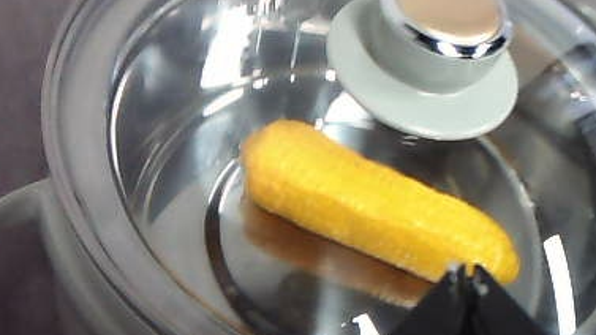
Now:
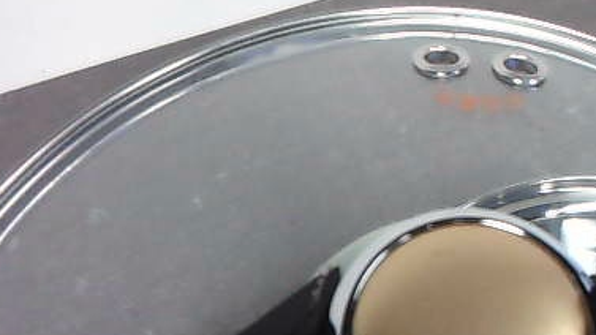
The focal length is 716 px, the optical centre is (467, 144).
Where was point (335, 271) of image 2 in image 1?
moved
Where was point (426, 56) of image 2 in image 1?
out of view
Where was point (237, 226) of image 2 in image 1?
out of view
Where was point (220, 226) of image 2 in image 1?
out of view
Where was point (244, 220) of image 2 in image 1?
out of view
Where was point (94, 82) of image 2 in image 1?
out of view
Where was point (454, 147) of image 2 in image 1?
out of view
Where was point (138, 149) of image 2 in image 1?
out of view
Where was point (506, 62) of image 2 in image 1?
out of view
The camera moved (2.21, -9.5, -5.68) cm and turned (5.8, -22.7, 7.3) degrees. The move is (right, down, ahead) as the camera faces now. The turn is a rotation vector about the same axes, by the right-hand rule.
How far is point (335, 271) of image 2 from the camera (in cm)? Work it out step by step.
Match in image 1: it moved, so can't triangulate
Estimated depth ≈ 12.9 cm
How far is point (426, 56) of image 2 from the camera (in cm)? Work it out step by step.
Match in image 1: out of view, so can't triangulate
Estimated depth ≈ 20.2 cm
